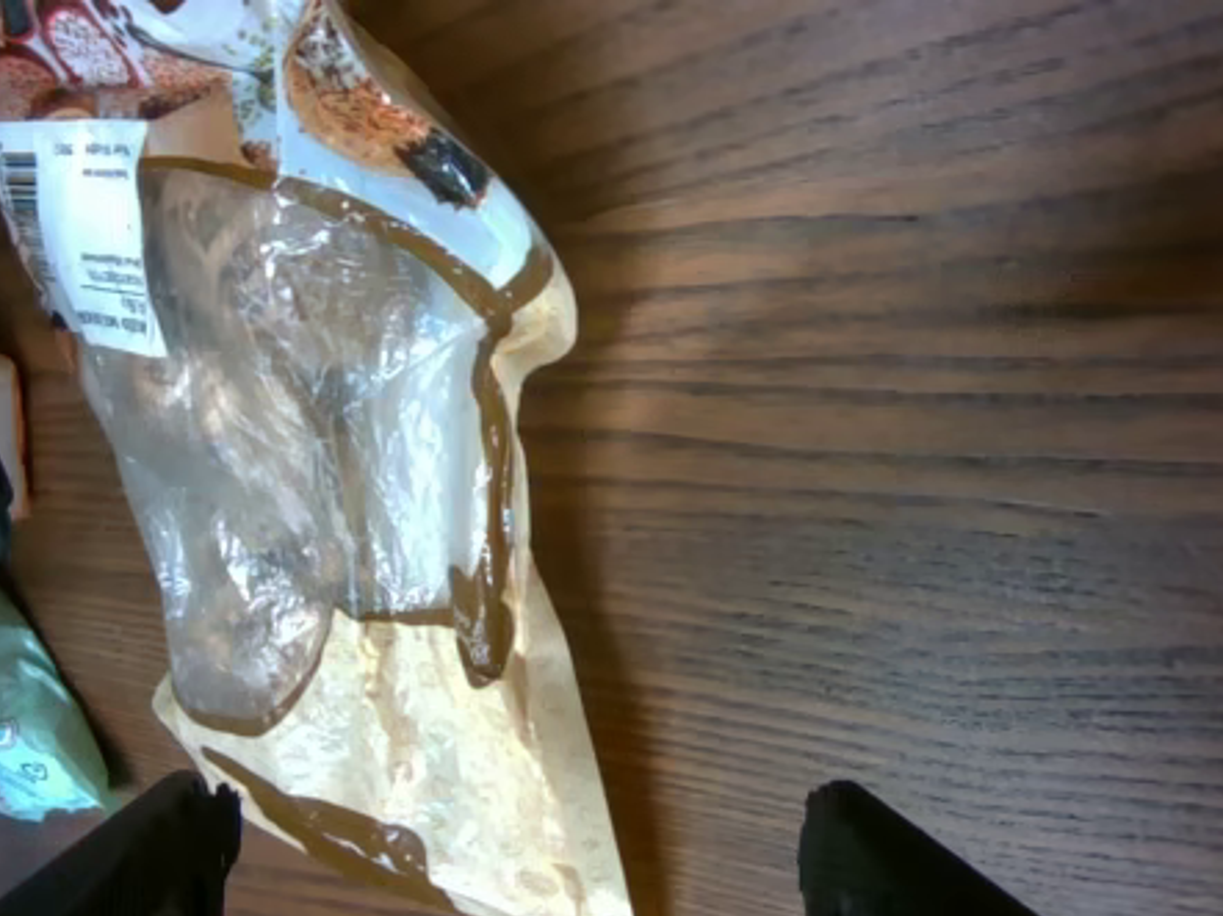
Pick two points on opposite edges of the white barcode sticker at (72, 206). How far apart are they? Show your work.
Actual size ~ 3.9 cm
Edges: (65, 122), (84, 340)
Size in pixels = sqrt((84 - 65)**2 + (340 - 122)**2) = 219 px
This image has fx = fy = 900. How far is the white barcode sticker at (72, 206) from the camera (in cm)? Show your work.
Depth = focal length * actual size / size in pixels = 900 * 3.9 / 219 = 16.0 cm
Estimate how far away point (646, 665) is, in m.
0.178
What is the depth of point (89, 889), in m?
0.068
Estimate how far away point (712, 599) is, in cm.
16.4
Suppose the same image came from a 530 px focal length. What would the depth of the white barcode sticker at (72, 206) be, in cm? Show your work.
Depth = focal length * actual size / size in pixels = 530 * 3.9 / 219 = 9.4 cm
